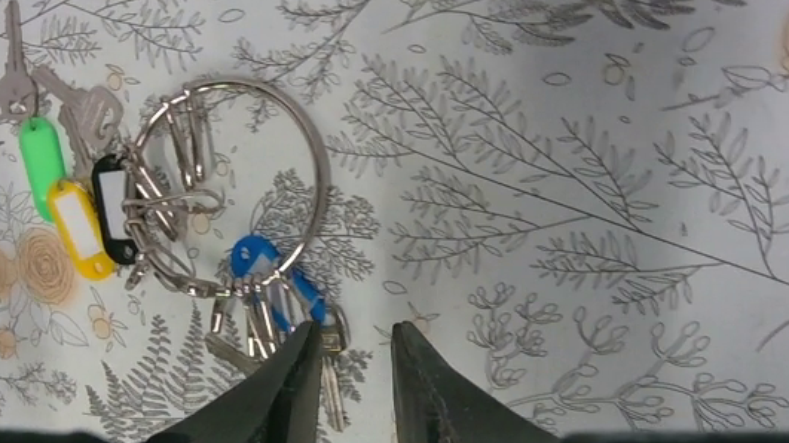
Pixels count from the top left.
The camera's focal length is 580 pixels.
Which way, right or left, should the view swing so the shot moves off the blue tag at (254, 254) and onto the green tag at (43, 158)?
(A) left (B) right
(A)
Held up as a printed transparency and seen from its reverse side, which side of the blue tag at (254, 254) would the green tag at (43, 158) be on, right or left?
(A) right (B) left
(A)
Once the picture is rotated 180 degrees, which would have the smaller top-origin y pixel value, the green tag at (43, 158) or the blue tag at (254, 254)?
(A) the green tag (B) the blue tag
(B)
